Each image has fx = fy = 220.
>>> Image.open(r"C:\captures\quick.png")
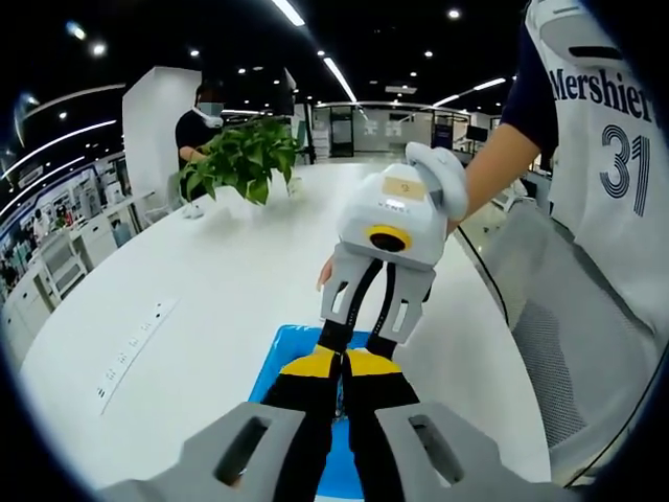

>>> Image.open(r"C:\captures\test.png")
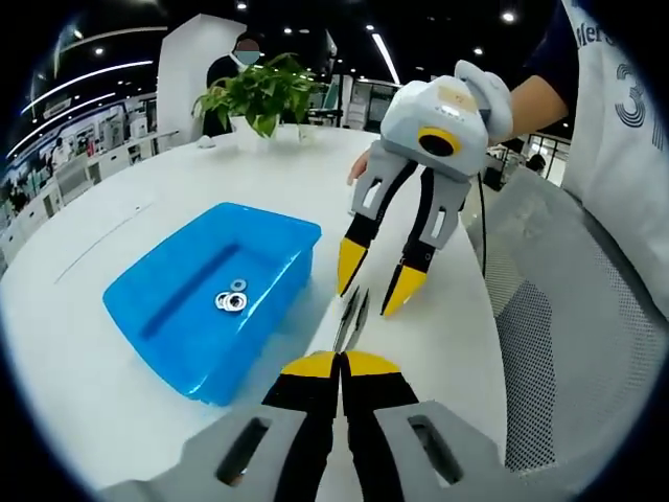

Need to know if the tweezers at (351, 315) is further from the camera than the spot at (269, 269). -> no
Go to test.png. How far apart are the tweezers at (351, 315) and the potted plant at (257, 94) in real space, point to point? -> 24.6 in
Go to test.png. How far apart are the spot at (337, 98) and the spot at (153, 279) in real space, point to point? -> 77.3 in
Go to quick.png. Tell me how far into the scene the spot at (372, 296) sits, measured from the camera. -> 13.7 in
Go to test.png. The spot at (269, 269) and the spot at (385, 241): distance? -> 6.1 in
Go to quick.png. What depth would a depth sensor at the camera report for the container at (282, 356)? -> 8.5 in
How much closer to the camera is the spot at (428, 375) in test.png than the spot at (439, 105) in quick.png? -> 183.7 in
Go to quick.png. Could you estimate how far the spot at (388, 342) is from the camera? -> 6.1 in
